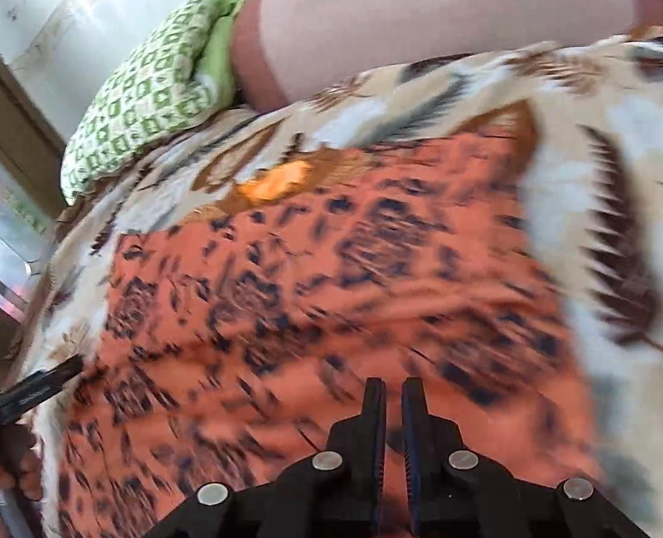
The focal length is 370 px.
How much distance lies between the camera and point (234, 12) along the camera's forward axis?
68.0 centimetres

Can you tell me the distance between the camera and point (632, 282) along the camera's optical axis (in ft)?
0.617

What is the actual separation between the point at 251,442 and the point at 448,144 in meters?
0.299

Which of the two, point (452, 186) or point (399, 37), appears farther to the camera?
point (399, 37)

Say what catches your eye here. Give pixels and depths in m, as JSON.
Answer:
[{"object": "cloth", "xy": [321, 299], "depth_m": 0.286}]

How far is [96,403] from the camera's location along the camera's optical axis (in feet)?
1.122

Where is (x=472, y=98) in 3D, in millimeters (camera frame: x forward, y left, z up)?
(381, -158, 204)

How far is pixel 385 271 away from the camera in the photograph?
0.884 ft

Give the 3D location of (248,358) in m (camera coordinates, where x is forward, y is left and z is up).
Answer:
(0.288, 0.068, -0.071)

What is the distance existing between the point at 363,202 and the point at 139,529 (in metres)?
0.359

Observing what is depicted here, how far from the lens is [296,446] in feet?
0.708

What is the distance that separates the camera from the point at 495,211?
0.253 meters

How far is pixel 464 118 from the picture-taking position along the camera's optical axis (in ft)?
1.203

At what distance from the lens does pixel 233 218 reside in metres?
0.403

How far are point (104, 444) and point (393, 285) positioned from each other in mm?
334

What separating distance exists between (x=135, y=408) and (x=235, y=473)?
152 millimetres

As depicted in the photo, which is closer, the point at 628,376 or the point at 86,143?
the point at 628,376

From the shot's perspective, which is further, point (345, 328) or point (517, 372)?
point (345, 328)
